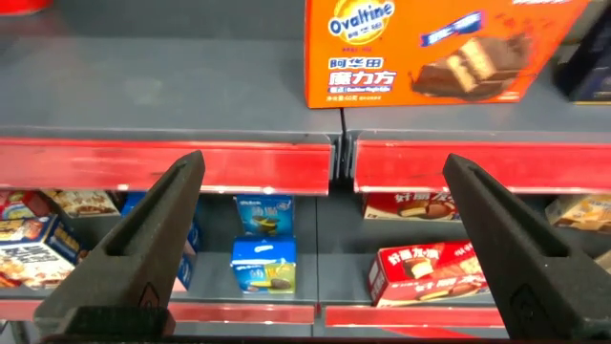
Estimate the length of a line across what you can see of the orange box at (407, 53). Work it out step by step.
True size ≈ 17.9 cm
Opposite edges: (305, 53), (552, 53)
Apparent size = 552 − 305 = 247 px
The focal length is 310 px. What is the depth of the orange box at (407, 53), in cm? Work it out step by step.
Distance from the camera = focal length × true size ÷ apparent size = 310 × 17.9 ÷ 247 = 22.5 cm
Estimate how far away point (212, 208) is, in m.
0.659
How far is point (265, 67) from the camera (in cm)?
29.1
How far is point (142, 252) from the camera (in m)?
0.076
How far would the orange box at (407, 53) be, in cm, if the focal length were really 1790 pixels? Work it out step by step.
Distance from the camera = focal length × true size ÷ apparent size = 1790 × 17.9 ÷ 247 = 129.7 cm
